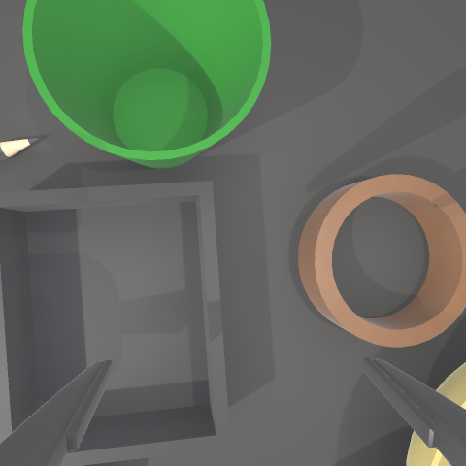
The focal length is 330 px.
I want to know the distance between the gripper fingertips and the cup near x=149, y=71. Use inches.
Around 6.6 inches
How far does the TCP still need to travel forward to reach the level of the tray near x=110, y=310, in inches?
Around 3.6 inches
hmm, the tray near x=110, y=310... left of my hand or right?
Left
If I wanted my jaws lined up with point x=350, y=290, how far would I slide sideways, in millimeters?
Right by 82 millimeters
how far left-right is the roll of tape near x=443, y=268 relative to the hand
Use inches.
Right by 5.3 inches
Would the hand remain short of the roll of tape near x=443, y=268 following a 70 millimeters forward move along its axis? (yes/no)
Yes
